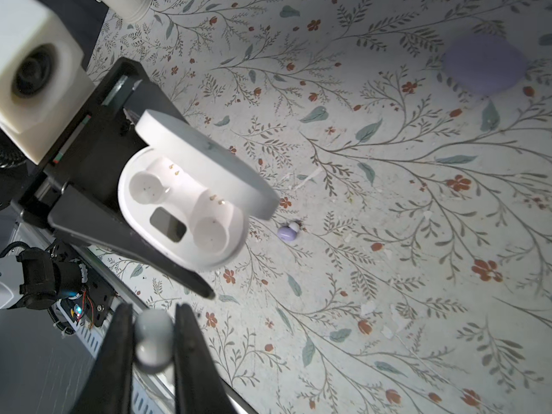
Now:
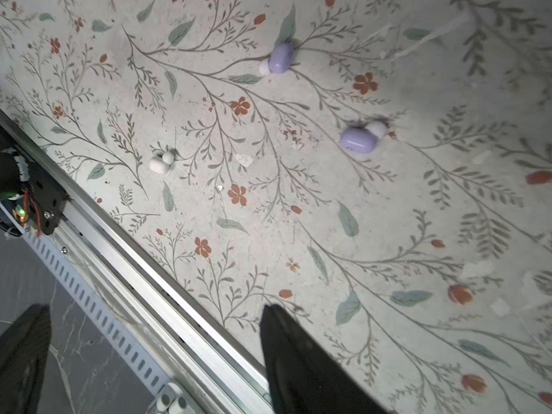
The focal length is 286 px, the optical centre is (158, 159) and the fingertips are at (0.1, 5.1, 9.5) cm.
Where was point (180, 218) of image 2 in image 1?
[195, 298]
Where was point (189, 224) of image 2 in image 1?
[201, 302]
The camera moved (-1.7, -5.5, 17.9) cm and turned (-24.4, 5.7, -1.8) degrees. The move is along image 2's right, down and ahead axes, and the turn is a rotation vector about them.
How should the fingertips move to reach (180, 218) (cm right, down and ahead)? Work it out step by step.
Same point in image 1: (195, 298)
Lens distortion: small, but non-square pixels can throw off triangulation
Estimated depth ≈ 29.2 cm
Right of the camera ≈ 2.3 cm
Down from the camera ≈ 5.6 cm
From the fingertips = (right, down, depth) − fingertips = (2.3, 5.6, 29.2) − (0.1, 5.1, 9.5) = (2.2, 0.5, 19.7) cm
Between the fingers? no
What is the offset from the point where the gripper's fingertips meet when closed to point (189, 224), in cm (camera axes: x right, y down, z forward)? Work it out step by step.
Same point in image 1: (201, 302)
Lens distortion: small, but non-square pixels can throw off triangulation
Estimated depth ≈ 28.7 cm
Right of the camera ≈ 3.1 cm
Down from the camera ≈ 6.1 cm
From the fingertips = (right, down, depth) − fingertips = (3.1, 6.1, 28.7) − (0.1, 5.1, 9.5) = (3.0, 1.0, 19.2) cm
Between the fingers? no
